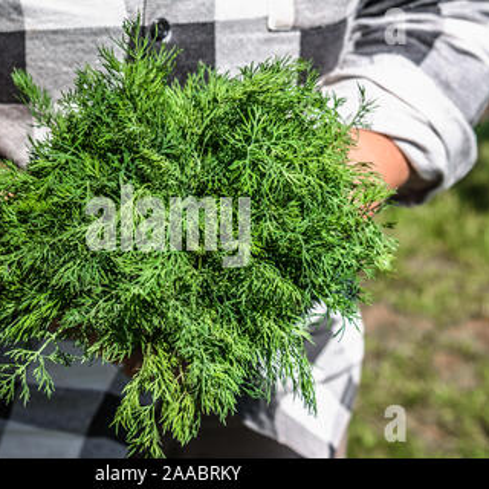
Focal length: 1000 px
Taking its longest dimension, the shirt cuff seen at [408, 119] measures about 0.138 m.
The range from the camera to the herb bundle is 0.660 m.
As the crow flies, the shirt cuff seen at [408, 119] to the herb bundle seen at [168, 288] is 0.293 m.
